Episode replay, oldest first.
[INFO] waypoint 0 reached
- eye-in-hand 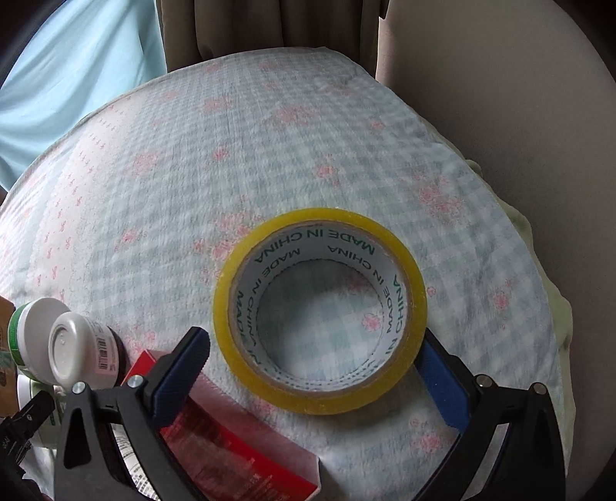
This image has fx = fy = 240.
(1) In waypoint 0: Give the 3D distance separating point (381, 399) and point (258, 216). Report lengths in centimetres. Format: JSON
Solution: {"answer_cm": 14.1}
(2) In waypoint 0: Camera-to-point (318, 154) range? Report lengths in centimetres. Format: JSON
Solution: {"answer_cm": 19.1}
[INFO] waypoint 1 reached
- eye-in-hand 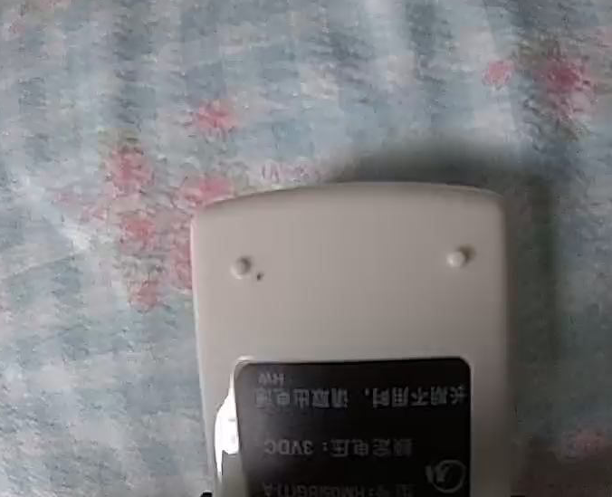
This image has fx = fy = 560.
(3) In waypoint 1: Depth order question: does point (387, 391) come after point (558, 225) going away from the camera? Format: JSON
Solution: {"answer": false}
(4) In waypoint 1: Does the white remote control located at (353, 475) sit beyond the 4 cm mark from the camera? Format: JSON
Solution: {"answer": true}
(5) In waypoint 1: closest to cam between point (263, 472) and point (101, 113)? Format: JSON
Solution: {"answer": "point (263, 472)"}
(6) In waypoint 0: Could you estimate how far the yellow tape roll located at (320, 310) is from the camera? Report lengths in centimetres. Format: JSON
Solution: {"answer_cm": 13.3}
